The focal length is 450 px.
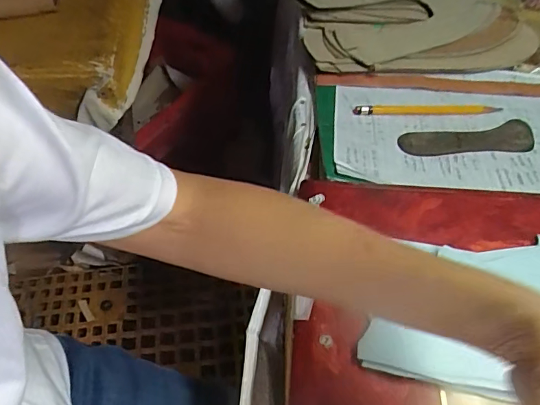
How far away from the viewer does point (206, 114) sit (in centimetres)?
136.4

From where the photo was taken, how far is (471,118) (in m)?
0.56

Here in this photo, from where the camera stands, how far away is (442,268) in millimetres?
230

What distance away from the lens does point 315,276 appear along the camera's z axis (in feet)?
0.88

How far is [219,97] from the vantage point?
1333 millimetres

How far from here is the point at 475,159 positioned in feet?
1.69

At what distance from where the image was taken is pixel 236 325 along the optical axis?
107.1 centimetres

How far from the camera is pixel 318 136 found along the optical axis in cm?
52.4

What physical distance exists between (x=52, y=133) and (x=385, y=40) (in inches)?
21.65

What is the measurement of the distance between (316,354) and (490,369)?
12.0 centimetres

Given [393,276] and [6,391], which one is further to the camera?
[6,391]

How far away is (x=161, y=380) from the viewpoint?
1.470 ft

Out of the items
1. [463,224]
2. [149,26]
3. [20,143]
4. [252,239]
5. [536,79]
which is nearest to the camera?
[20,143]

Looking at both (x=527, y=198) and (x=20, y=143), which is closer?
(x=20, y=143)

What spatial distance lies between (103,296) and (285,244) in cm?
96.1

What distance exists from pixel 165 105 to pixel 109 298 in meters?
0.63

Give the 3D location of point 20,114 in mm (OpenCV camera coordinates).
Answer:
(-109, -38, 197)

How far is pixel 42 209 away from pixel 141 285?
3.123 feet

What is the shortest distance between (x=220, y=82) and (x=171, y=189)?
44.14 inches

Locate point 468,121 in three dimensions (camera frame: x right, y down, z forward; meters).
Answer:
(0.242, -0.098, 0.558)

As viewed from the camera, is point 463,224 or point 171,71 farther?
point 171,71

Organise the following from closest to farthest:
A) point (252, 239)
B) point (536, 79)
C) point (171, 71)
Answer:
1. point (252, 239)
2. point (536, 79)
3. point (171, 71)

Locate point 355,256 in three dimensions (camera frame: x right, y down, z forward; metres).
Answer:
(0.047, 0.030, 0.251)
